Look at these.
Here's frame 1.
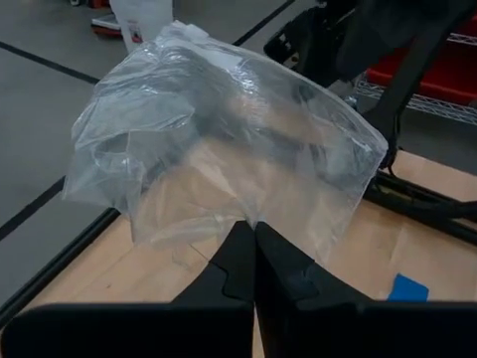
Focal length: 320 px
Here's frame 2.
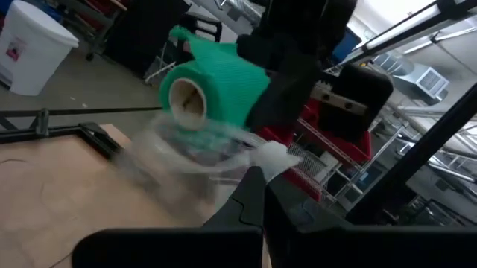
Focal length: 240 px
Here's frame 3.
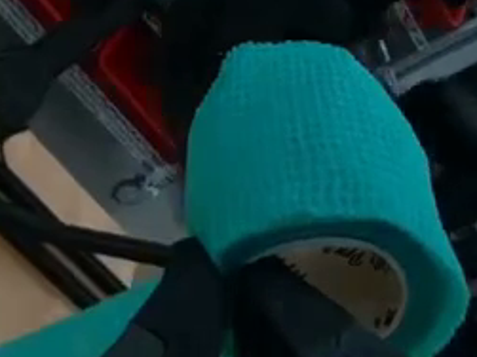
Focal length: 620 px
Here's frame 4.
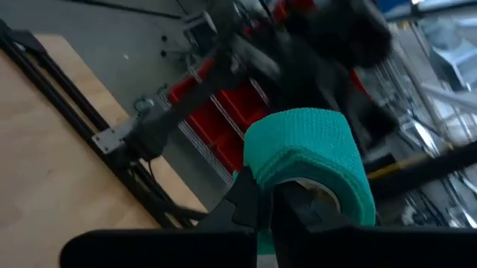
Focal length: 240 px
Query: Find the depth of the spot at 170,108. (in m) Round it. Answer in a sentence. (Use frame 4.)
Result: The estimated depth of the spot at 170,108 from the camera is 0.6 meters.
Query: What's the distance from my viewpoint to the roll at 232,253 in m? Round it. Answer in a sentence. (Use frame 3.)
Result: The image puts the roll at 232,253 at a depth of 0.1 meters.
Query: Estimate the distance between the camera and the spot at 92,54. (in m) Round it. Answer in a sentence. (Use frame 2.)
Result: The distance from the camera to the spot at 92,54 is 3.7 meters.
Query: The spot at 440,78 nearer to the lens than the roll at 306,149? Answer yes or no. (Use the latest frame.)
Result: No.
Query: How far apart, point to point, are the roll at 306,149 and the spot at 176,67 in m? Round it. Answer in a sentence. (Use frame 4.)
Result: Going straight from the roll at 306,149 to the spot at 176,67 covers 3.1 meters.
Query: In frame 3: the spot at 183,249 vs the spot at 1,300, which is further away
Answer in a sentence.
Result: As for the spot at 183,249 and the spot at 1,300, the farther away is the spot at 1,300.
